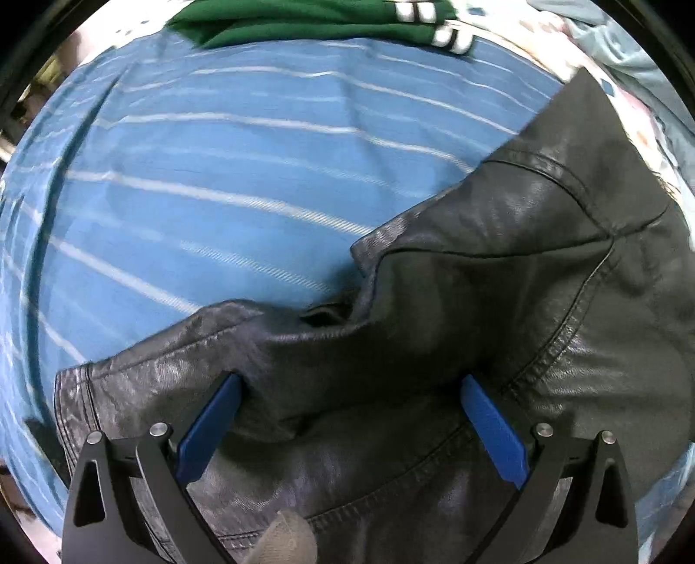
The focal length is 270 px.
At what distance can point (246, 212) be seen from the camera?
14.9cm

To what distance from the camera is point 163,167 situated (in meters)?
0.15

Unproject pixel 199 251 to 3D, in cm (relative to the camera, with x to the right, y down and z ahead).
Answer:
(-9.1, -2.5, 14.5)

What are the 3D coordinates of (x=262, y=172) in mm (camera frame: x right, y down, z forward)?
(-55, -77, 154)

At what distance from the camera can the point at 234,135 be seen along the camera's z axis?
0.16 meters

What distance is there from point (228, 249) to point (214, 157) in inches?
2.93

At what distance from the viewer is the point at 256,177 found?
0.503ft

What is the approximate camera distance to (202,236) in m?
0.15

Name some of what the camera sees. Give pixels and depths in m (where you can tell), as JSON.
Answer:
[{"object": "black leather jacket", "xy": [499, 277]}, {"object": "blue striped sheet", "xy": [208, 186], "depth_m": 0.151}, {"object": "grey-blue cloth", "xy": [629, 65]}]

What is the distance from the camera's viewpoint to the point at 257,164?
15.5cm

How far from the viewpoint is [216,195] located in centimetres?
15.1

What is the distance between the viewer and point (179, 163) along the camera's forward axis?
153 mm
